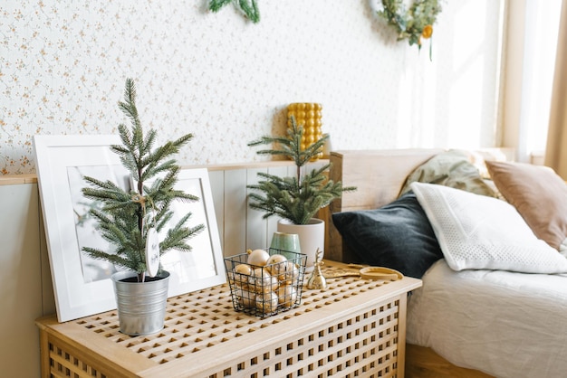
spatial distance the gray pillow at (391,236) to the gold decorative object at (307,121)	1.5 feet
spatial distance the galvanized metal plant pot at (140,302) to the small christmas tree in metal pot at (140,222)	0.6 feet
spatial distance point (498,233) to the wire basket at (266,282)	2.6 feet
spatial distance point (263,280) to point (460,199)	2.7 feet
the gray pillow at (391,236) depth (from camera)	7.8 feet
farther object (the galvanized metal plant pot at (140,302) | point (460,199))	Point (460,199)
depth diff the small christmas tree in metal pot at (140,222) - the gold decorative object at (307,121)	-2.4 feet
